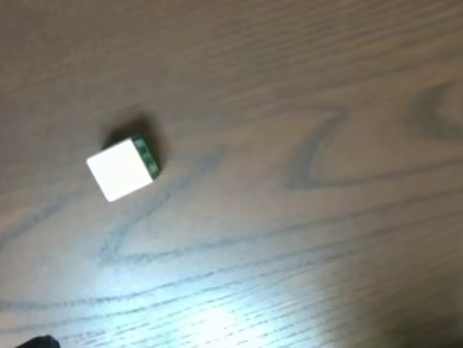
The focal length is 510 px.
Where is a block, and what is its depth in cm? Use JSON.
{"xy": [123, 166], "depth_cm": 30.8}
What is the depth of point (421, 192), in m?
0.36
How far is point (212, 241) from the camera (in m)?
0.35
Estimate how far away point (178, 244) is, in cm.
34.9
